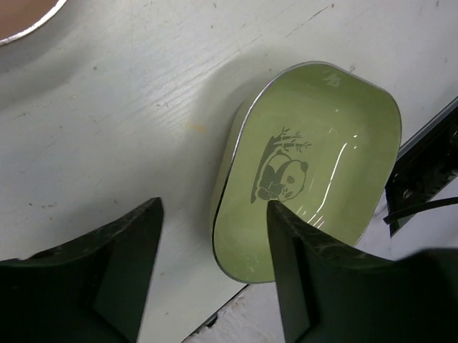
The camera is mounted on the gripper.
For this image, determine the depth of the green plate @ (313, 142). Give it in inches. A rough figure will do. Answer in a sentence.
The green plate is at a depth of 8 inches.
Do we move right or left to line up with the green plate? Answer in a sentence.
To line up with the green plate, the gripper must shift right.
